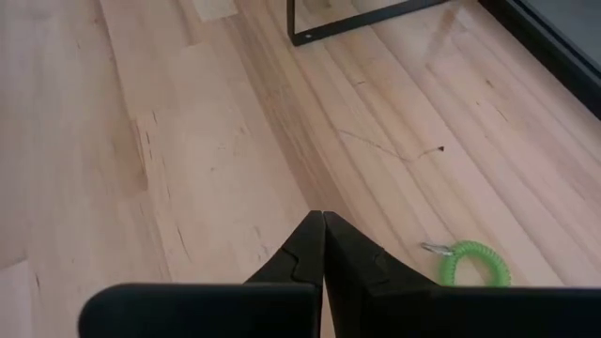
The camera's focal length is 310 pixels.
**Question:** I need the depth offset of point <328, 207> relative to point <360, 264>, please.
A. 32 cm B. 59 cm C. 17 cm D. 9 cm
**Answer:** C

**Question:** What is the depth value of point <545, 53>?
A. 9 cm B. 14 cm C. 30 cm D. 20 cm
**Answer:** C

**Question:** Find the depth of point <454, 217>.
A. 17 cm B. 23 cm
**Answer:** B

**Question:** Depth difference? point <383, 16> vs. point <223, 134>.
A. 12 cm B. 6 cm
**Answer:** B

